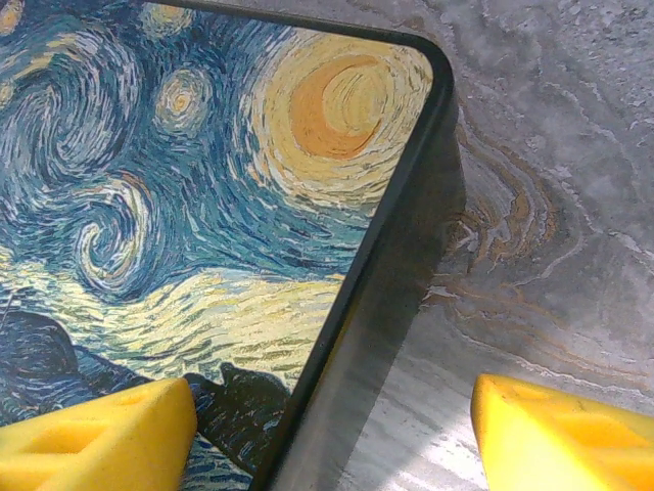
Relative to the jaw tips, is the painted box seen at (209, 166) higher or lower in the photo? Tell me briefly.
The painted box seen at (209, 166) is higher in the photo.

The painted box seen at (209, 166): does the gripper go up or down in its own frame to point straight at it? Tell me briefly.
Go up.

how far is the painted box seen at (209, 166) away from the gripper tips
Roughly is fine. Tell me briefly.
About 0.07 m straight-line.

